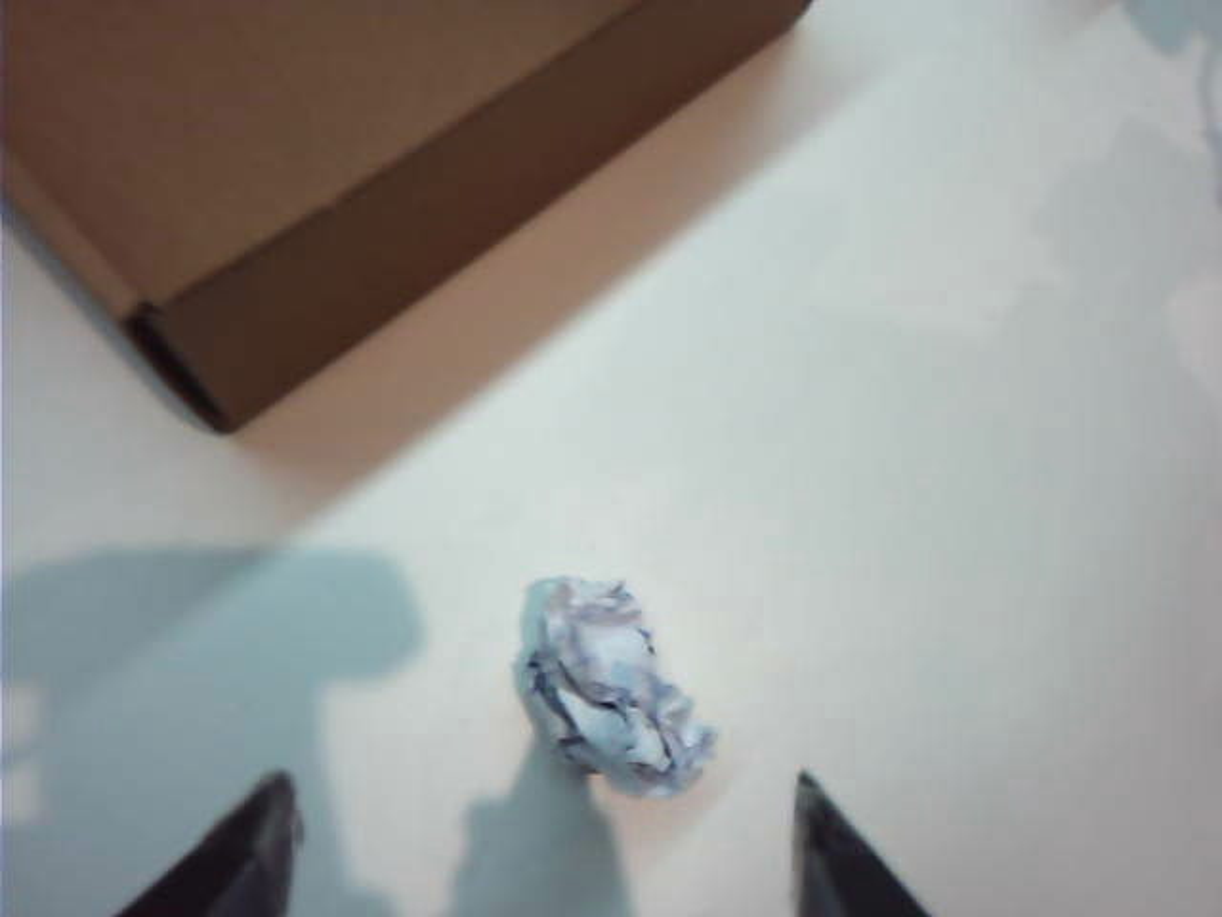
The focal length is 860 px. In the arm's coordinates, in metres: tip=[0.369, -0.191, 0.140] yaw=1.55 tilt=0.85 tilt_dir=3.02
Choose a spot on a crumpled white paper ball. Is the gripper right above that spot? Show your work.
Crumpled white paper ball: pixel (611, 682)
Where the gripper would land: (522, 784)
Error right in the picture ≈ 0.018 m
Error up in the picture ≈ 0.020 m
Picture right, in the arm's axes = (cos(yaw), sin(yaw)) = (cos(1.55), sin(1.55)) = (0.021, 1.000)
Picture up, in the arm's axes = (-sin(yaw), cos(yaw)) = (-1.000, 0.021)
Move = error right × picture right + error up × picture up = 0.018 × (0.021, 1.000) + 0.020 × (-1.000, 0.021) = (-0.020, 0.018) m
Goal = tip + move = (0.369, -0.191) + (-0.020, 0.018) = (0.349, -0.173) m
Distance to move = √((-0.020)² + 0.018²) = 0.027 m
Lined up (within 0.02 m)? 0.027 ≥ 0.02, so no
